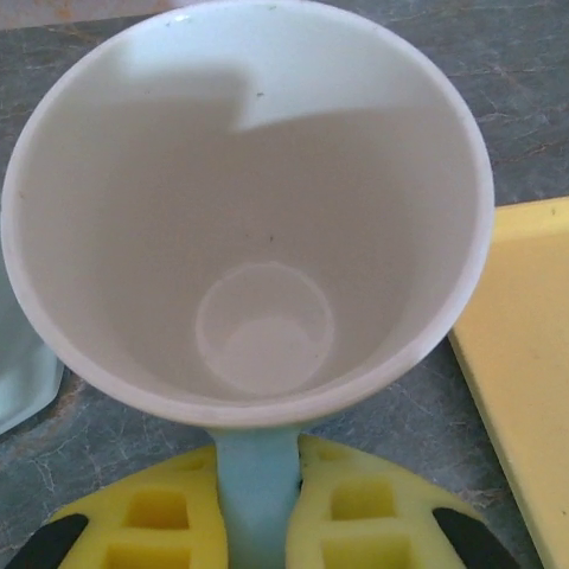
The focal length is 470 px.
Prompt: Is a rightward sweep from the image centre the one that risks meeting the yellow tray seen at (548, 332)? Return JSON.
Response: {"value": "yes"}

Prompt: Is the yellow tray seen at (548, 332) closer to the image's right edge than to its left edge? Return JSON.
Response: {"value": "yes"}

